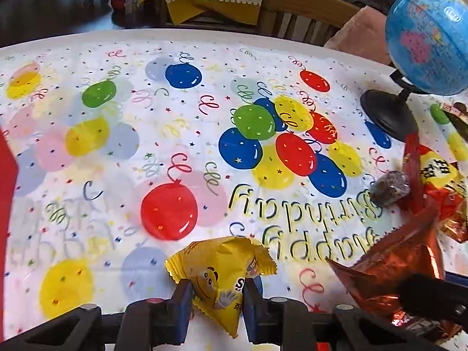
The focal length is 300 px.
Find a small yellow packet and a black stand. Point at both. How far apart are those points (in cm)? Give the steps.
Small yellow packet: pixel (218, 266), depth ≈ 14.1 cm
Black stand: pixel (388, 110), depth ≈ 33.9 cm
Offset across the image ≈ 28.1 cm
Depth offset = 33.9 − 14.1 = 19.8 cm
Total distance = √(offset across the image² + depth offset²) = √(28.1² + 19.8²) = 34.4 cm
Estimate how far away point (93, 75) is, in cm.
29.4
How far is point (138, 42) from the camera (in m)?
0.345
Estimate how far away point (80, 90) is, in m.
0.278
